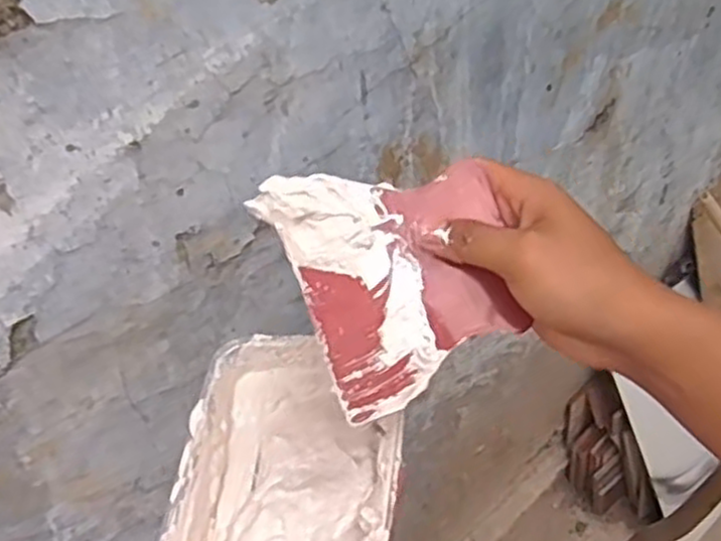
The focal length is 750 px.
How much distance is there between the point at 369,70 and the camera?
566mm

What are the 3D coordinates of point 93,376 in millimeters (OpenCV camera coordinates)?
(-173, 71, 563)

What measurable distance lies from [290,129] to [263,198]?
175 mm

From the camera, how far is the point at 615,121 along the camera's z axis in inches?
34.94

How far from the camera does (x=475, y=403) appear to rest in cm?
106.5

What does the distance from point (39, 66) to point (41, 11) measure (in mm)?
29

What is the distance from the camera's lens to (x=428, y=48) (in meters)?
0.593

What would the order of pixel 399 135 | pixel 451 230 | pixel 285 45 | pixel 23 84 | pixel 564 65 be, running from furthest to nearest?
pixel 564 65 → pixel 399 135 → pixel 285 45 → pixel 23 84 → pixel 451 230

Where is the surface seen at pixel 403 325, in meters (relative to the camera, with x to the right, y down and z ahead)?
(0.024, 0.028, 0.382)

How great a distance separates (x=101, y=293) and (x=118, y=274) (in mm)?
16

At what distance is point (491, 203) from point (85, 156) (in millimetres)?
232

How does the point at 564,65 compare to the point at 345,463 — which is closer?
the point at 345,463

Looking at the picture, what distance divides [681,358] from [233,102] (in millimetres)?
321

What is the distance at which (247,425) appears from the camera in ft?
1.569

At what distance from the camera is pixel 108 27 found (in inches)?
16.91

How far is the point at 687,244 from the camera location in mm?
1314

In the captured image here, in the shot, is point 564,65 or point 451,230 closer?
point 451,230

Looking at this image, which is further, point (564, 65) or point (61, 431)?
point (564, 65)

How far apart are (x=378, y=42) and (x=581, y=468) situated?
1166mm

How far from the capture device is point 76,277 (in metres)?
0.509

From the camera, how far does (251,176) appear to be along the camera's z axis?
54.9 centimetres

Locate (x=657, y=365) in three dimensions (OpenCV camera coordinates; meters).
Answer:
(0.144, 0.046, 0.343)

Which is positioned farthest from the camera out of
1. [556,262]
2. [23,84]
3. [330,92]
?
[330,92]
